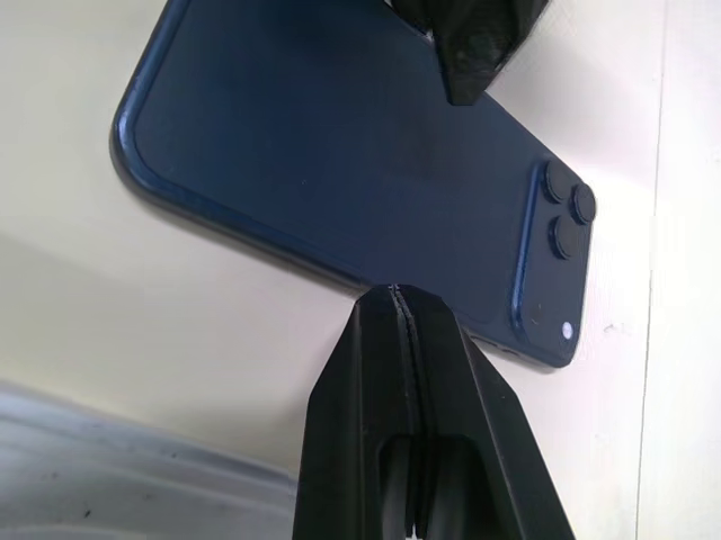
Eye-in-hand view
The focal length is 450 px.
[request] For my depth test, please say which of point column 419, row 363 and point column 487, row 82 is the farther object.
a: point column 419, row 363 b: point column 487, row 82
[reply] b: point column 487, row 82
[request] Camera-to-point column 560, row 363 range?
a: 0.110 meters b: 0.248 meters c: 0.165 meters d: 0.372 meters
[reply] c: 0.165 meters
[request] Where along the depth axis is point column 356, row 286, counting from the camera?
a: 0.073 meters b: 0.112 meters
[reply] b: 0.112 meters
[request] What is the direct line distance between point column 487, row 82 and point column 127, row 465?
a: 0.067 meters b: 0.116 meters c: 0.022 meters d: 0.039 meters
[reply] b: 0.116 meters
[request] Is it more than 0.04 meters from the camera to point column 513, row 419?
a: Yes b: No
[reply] a: Yes
